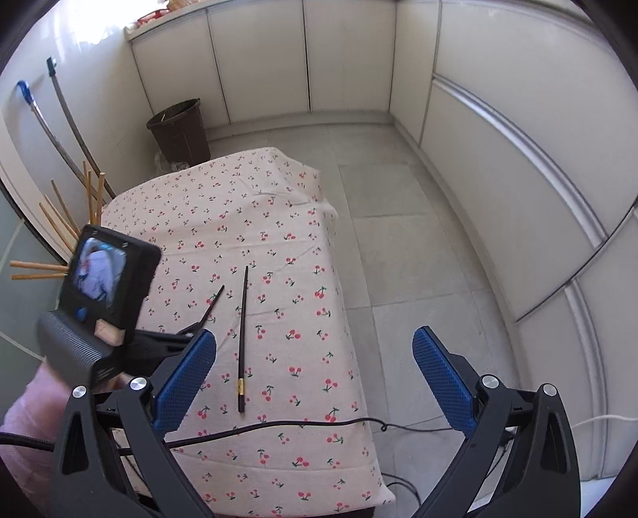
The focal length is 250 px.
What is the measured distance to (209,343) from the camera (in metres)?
0.10

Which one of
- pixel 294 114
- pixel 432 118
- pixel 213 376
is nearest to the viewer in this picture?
pixel 213 376

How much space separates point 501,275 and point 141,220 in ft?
2.77

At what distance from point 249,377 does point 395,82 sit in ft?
4.07

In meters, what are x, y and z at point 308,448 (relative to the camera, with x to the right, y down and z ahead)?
(-0.007, 0.198, 0.208)

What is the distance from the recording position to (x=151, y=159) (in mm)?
925

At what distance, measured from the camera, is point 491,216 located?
1.647 feet

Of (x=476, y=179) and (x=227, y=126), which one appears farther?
(x=227, y=126)

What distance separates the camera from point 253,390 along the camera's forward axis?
9.79 inches

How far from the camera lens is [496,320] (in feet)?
1.72

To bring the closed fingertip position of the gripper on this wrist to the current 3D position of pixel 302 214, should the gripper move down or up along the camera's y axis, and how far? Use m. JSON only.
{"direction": "up", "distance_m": 0.116}

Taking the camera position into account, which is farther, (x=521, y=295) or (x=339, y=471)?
(x=521, y=295)

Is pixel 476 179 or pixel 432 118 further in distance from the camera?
pixel 432 118

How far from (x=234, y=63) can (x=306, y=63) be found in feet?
1.06

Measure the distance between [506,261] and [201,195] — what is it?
705 mm

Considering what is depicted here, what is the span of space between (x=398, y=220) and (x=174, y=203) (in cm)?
62.5

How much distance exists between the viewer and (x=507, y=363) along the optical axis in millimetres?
454

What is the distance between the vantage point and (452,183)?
2.203ft

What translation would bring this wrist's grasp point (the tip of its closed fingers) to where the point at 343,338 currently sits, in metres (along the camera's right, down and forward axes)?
(0.033, 0.054, 0.156)

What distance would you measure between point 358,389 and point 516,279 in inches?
18.45

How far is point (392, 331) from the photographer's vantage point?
540 mm

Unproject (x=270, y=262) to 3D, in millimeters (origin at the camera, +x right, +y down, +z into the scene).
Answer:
(-64, -1, 347)

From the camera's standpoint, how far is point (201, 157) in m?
0.95

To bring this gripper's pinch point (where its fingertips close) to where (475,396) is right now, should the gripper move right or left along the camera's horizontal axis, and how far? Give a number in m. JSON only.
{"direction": "right", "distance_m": 0.052}

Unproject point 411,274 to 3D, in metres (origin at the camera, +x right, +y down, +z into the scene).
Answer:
(0.257, 0.029, 0.621)

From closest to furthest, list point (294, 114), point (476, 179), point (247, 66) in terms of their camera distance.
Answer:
point (476, 179)
point (247, 66)
point (294, 114)

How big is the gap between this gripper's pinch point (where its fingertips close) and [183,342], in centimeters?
14.2
